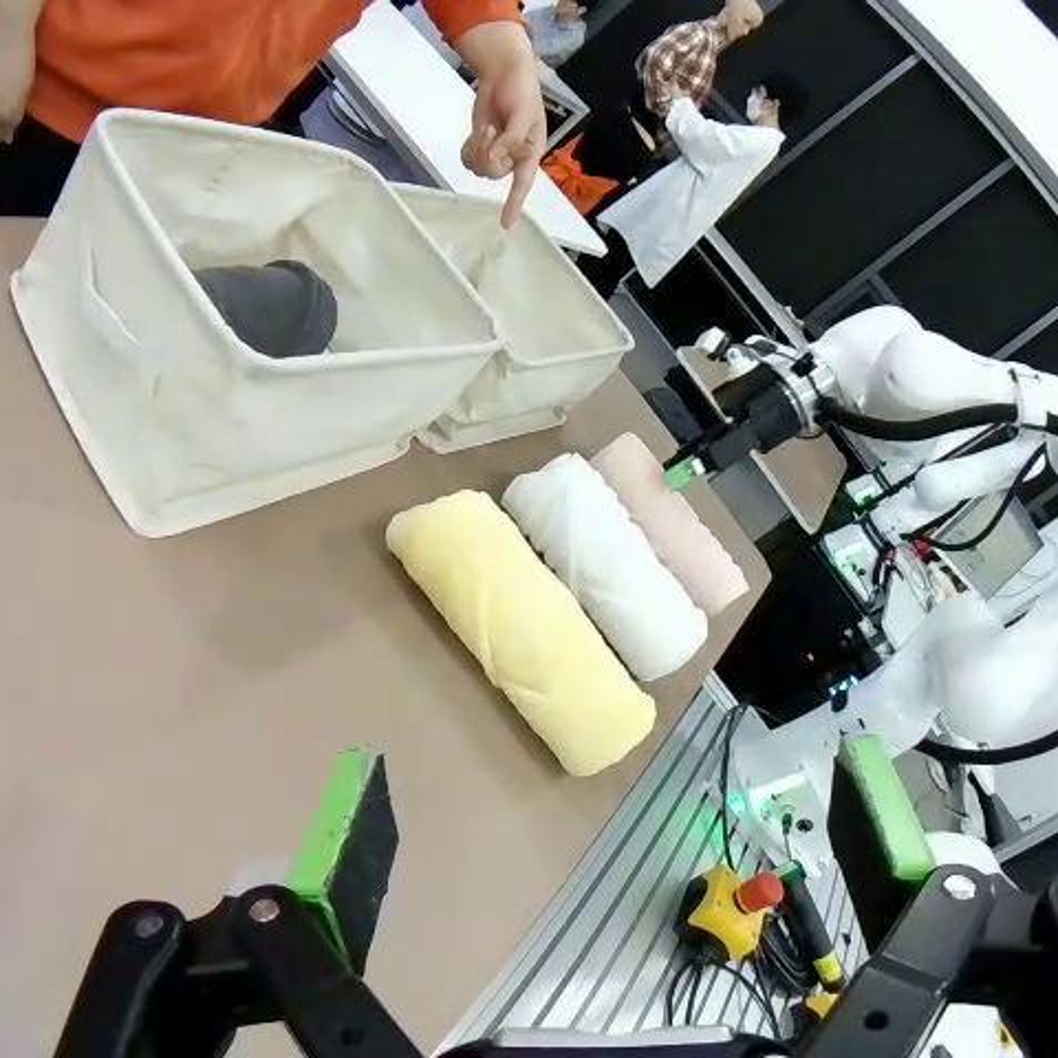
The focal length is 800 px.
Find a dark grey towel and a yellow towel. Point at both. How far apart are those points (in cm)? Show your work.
Dark grey towel: pixel (281, 307), depth: about 50.0 cm
Yellow towel: pixel (510, 611), depth: about 52.7 cm
Offset in the image plane: about 25.9 cm
Depth offset = 52.7 - 50.0 = 2.7 cm
Straight-line distance = sqrt(offset in the image plane^2 + depth offset^2) = sqrt(25.9^2 + 2.7^2) = 26.0 cm
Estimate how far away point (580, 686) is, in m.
0.53
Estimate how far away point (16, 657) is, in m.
0.30
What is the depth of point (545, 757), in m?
0.55
